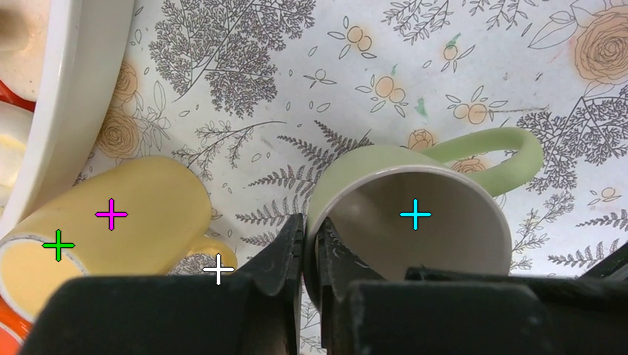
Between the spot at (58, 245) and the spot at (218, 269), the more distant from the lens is the spot at (218, 269).
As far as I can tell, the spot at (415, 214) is 177 millimetres from the camera.
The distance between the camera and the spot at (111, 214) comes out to 170 millimetres.
